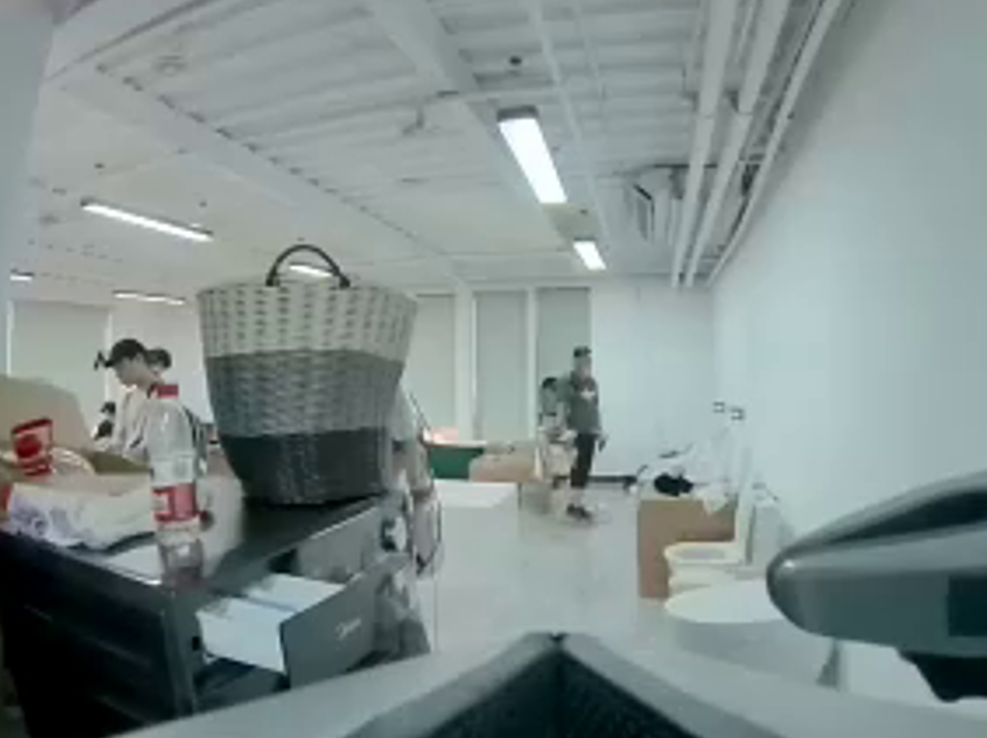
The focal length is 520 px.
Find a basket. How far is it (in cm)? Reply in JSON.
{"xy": [306, 362], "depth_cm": 88.4}
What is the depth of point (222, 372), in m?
0.878
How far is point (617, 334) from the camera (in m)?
4.743
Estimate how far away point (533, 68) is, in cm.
235.1
